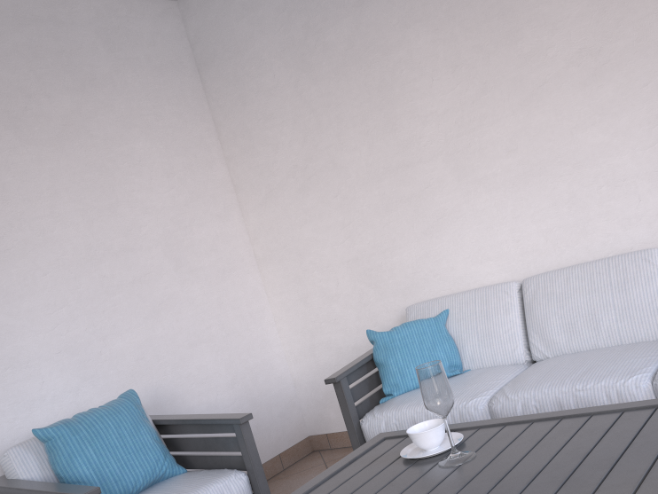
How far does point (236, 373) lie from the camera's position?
4.53 m

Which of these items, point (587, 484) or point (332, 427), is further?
point (332, 427)

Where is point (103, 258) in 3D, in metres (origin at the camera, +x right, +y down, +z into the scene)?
(-1.14, 0.06, 4.04)

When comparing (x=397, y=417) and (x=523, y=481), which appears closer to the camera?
(x=523, y=481)

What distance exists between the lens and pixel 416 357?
3.68 m

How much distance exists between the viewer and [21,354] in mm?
3599

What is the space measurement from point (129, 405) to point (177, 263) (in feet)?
3.64

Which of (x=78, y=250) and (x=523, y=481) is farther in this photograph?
(x=78, y=250)

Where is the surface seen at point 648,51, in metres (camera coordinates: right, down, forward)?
(1.37, -0.83, 3.30)

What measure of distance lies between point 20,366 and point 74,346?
0.28 m

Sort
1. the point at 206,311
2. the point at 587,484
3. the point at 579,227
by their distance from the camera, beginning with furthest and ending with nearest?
the point at 206,311 → the point at 579,227 → the point at 587,484

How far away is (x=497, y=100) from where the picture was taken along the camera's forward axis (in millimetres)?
3754

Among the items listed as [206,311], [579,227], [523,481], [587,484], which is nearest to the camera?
[587,484]

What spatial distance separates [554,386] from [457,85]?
1.61 meters

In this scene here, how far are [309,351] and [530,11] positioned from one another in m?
2.32

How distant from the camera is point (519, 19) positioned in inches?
143

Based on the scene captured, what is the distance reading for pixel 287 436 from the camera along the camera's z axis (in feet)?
15.5

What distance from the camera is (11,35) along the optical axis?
13.0 ft

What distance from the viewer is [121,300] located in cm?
406

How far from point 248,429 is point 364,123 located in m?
1.77

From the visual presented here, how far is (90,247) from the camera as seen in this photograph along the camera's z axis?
13.1 feet

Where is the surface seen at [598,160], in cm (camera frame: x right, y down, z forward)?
(122, -39, 351)

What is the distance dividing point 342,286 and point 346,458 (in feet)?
6.47
